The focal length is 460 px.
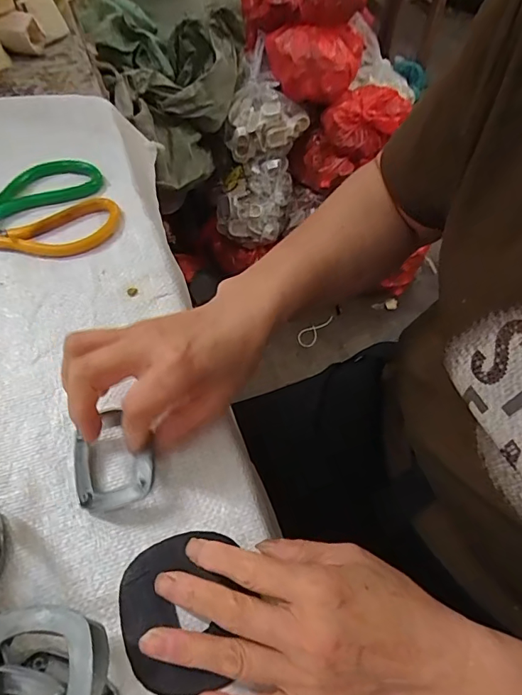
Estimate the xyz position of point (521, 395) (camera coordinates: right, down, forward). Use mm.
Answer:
(137, 26, 247)

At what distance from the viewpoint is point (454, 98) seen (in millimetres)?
283

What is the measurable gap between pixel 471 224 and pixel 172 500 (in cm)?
23.9

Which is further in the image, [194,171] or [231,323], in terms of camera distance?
[194,171]

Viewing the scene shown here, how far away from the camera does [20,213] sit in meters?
0.41

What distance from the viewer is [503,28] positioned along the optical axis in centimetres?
24.1

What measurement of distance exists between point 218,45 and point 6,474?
1127 mm

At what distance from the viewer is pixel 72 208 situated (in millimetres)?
419

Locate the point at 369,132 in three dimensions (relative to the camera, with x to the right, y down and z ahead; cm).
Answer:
(24.8, -49.1, 113.1)

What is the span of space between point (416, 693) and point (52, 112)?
0.57m

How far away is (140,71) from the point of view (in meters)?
1.03

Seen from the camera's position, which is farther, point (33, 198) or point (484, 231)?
point (33, 198)

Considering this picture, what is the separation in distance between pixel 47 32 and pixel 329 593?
661 mm

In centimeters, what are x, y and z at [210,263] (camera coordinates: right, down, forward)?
(-14.7, -23.6, 135.1)

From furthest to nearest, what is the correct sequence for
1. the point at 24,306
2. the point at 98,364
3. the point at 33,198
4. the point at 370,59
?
the point at 370,59, the point at 33,198, the point at 24,306, the point at 98,364

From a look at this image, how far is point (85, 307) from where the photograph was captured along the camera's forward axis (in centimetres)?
36.5

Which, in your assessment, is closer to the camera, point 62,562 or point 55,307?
point 62,562

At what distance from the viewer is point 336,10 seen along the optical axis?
1.13 metres

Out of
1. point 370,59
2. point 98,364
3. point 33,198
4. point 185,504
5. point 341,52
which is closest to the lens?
point 98,364

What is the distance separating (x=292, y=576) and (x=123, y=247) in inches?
11.82

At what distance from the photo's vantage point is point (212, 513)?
11.01 inches

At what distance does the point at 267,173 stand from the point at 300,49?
0.26 metres

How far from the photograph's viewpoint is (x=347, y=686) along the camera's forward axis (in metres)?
0.21
